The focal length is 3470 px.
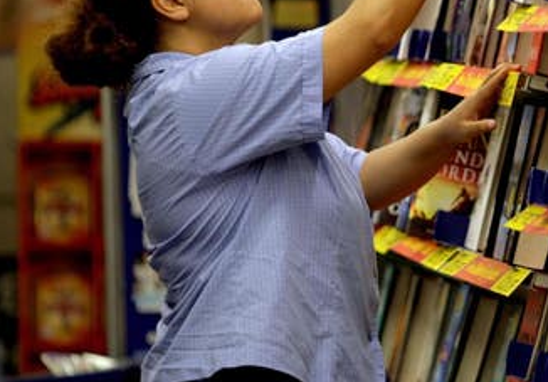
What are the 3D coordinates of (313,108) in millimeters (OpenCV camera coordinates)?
(75, -157, 6624)

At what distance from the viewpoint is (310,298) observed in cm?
682

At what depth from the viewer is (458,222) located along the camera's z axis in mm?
8094

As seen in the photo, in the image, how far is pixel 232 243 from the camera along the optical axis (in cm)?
680

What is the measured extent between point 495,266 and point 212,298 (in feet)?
3.66

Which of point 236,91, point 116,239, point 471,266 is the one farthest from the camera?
point 116,239

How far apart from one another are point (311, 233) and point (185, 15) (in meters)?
0.54

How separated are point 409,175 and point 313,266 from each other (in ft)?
3.08

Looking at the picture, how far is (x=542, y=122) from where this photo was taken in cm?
762

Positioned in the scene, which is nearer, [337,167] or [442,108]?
[337,167]

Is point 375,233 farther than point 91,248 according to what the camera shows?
No

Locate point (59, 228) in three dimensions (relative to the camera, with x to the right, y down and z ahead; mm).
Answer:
(-1108, 191, 17986)

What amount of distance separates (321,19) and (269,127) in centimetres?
922

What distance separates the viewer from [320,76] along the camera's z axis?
6.65m

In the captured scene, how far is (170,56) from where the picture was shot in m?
6.97

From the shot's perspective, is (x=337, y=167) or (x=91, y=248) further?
(x=91, y=248)

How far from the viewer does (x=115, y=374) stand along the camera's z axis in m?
10.5

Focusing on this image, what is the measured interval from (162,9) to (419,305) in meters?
2.19

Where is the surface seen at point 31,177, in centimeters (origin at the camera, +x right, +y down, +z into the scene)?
(-125, -7, 1785)

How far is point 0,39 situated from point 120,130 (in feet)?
39.7

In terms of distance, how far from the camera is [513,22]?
7152mm

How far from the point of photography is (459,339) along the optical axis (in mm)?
8463

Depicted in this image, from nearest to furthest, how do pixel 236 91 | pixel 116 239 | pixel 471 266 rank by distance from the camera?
pixel 236 91, pixel 471 266, pixel 116 239
